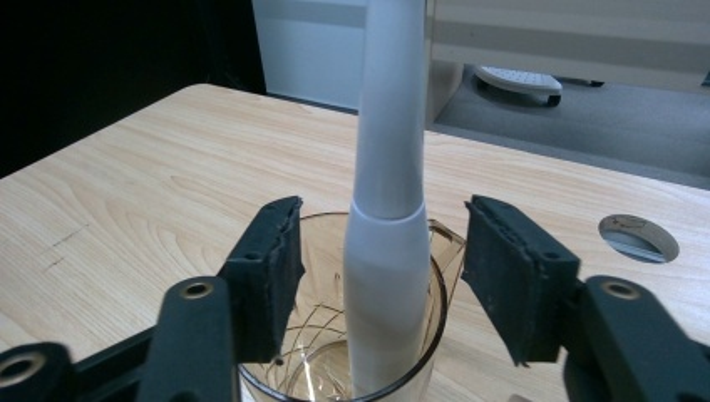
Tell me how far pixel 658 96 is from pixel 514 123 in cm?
70.6

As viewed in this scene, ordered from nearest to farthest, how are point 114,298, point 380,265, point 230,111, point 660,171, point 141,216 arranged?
point 380,265
point 114,298
point 141,216
point 230,111
point 660,171

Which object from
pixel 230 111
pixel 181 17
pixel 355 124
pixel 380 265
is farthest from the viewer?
pixel 181 17

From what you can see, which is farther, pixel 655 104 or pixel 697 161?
pixel 655 104

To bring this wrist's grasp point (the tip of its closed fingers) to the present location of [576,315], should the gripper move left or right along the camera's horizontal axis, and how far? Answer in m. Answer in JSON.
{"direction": "right", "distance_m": 0.033}

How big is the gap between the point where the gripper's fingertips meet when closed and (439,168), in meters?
0.241

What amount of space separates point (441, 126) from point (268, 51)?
2.645ft

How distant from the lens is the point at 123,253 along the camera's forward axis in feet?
0.915

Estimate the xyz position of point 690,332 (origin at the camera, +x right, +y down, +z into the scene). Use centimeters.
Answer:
(19.5, 7.6, 20.9)

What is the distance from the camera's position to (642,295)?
2.47 inches

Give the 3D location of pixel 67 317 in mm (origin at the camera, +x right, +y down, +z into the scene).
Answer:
(-188, 76, 238)

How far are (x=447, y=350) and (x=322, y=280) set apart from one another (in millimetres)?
90

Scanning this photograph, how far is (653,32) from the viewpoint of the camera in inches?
36.93

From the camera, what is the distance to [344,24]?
4.369ft

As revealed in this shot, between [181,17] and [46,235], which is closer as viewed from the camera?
[46,235]

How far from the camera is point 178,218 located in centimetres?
30.6

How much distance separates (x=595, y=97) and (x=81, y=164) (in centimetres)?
185.9

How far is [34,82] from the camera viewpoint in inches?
39.87

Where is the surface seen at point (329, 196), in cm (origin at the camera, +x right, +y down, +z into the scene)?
(-2.1, -0.4, 31.6)

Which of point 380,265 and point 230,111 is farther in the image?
point 230,111

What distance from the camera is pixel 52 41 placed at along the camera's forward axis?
1.023 m

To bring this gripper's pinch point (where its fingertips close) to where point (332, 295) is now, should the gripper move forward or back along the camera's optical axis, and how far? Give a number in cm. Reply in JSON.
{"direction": "forward", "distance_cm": 7.3}

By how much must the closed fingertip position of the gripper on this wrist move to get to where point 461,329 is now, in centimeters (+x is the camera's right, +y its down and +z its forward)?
(5.6, 6.8, 10.6)

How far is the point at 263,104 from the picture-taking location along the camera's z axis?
0.459 metres

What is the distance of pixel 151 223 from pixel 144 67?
3.999ft

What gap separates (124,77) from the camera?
1219mm

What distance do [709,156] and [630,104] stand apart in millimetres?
390
